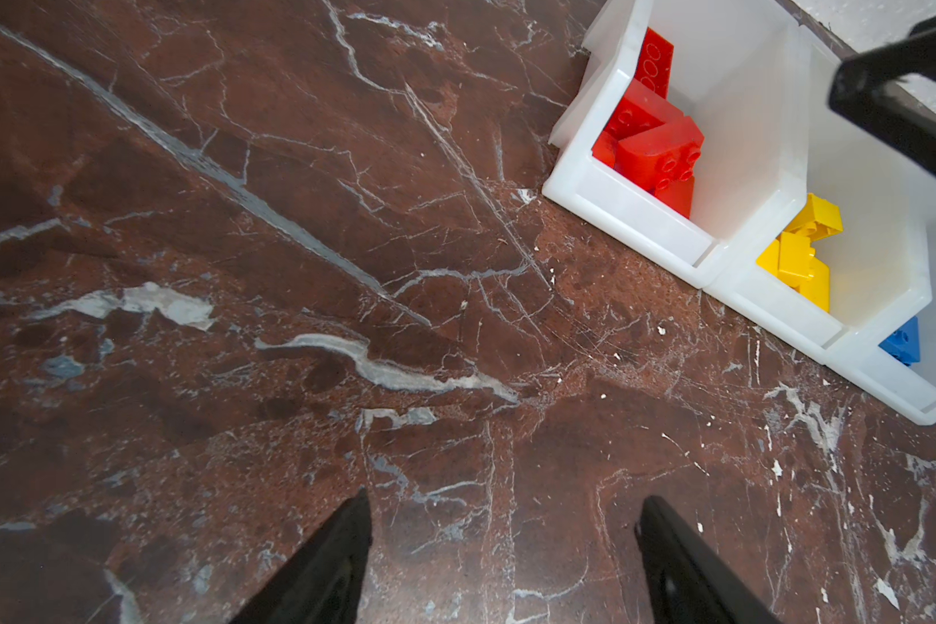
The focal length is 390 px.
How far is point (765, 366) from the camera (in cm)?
29.2
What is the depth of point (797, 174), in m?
0.221
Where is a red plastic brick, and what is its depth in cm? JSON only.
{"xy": [656, 51], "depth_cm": 28.1}
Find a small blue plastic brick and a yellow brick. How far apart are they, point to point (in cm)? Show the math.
Small blue plastic brick: pixel (901, 345), depth ~ 30.7 cm
Yellow brick: pixel (817, 223), depth ~ 27.3 cm
Gap in the image plane ~ 12.7 cm
Depth gap = 30.7 - 27.3 = 3.4 cm
Total distance = sqrt(gap in the image plane**2 + depth gap**2) = sqrt(12.7**2 + 3.4**2) = 13.1 cm
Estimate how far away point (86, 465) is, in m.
0.141
